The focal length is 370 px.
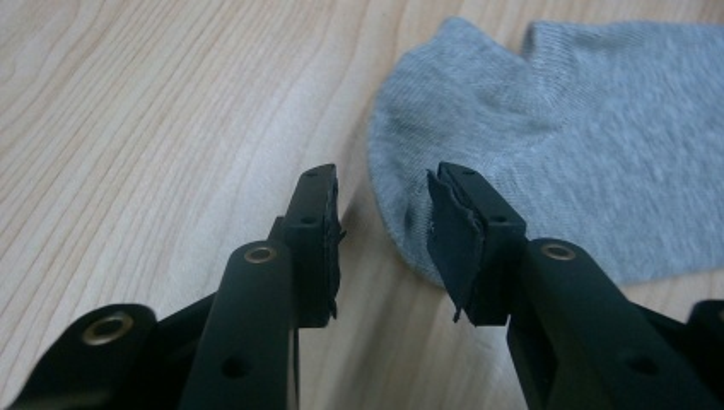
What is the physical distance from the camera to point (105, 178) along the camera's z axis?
12.1 centimetres

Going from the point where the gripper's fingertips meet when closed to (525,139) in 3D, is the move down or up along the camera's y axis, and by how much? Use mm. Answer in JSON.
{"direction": "up", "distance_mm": 21}

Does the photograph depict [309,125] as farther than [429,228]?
Yes

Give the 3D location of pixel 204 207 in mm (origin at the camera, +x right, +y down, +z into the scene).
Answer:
(-50, 1, 117)

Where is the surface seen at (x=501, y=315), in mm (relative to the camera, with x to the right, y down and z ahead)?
(28, 22, 75)

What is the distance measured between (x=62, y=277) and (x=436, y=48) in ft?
0.449

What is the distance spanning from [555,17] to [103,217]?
6.70 inches

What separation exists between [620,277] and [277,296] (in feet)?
0.296

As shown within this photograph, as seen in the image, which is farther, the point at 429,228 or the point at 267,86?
the point at 267,86

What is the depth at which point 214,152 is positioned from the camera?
0.402ft

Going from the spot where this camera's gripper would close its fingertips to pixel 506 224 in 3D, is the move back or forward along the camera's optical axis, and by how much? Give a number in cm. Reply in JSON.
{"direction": "back", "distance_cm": 4.0}

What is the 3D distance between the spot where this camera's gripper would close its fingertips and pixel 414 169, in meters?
0.014

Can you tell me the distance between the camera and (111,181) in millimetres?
121

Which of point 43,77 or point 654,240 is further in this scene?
point 43,77

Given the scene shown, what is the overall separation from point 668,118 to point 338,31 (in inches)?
4.34

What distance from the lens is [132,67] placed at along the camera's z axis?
0.134 meters

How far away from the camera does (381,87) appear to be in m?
0.122

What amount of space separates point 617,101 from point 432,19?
0.068m

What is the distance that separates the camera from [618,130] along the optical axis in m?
0.108

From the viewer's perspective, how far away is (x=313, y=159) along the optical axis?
121mm

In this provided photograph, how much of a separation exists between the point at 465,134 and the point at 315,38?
0.068 meters

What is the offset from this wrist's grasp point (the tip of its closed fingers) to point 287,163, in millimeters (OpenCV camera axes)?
(-34, -16, 9)

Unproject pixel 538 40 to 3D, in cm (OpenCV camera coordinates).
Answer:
(5.5, -5.1, 11.4)

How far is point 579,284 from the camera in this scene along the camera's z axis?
0.198 ft

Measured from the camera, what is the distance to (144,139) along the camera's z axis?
0.410ft
